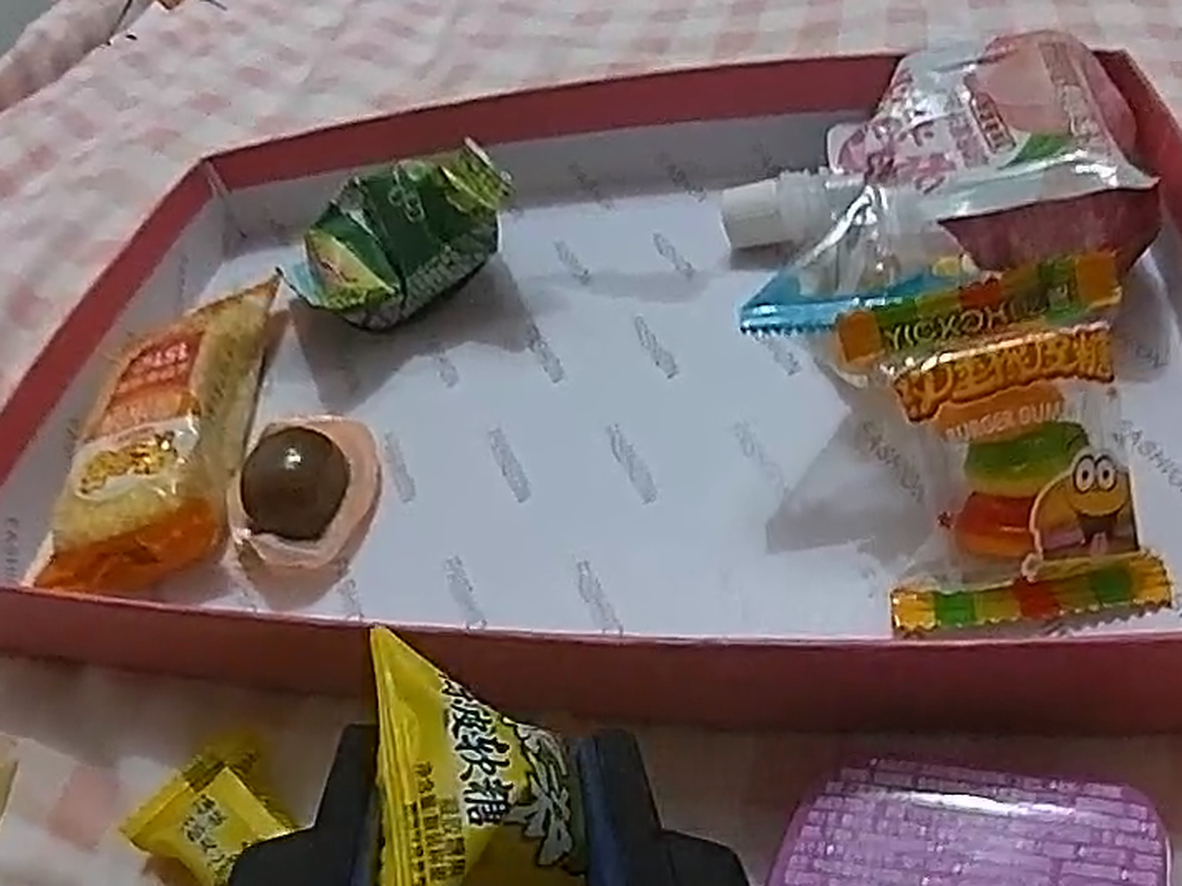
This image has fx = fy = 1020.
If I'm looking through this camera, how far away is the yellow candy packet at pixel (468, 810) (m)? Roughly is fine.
0.10 m

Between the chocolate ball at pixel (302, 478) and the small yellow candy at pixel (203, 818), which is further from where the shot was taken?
the chocolate ball

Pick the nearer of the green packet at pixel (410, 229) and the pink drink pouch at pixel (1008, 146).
the pink drink pouch

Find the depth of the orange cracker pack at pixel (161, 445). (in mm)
223 mm

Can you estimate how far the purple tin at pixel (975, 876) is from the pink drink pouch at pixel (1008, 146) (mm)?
146 mm

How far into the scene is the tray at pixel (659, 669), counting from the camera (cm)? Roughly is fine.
14 cm

